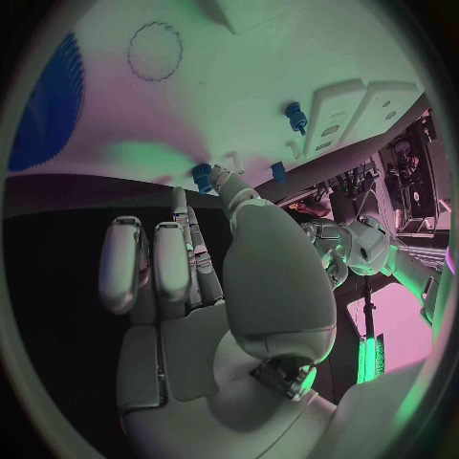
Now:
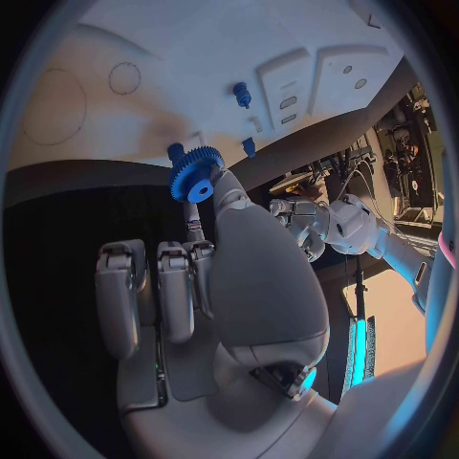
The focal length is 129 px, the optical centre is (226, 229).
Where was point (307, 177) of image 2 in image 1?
[311, 194]
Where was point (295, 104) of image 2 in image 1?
[334, 132]
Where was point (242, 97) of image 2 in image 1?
[299, 120]
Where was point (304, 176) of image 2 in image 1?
[308, 193]
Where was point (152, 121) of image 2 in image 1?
[182, 133]
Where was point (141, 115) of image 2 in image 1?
[169, 120]
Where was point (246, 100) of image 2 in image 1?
[302, 125]
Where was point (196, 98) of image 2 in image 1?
[246, 110]
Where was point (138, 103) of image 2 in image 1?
[168, 102]
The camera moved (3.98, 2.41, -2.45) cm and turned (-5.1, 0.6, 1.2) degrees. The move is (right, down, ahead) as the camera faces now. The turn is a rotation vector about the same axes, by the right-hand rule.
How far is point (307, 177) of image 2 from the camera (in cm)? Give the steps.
Match in image 1: (311, 194)
Lens distortion: too large to triangulate
Depth: about 132.1 cm
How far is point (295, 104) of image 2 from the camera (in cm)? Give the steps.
Match in image 1: (334, 132)
Lens distortion: too large to triangulate
Depth: about 12.3 cm
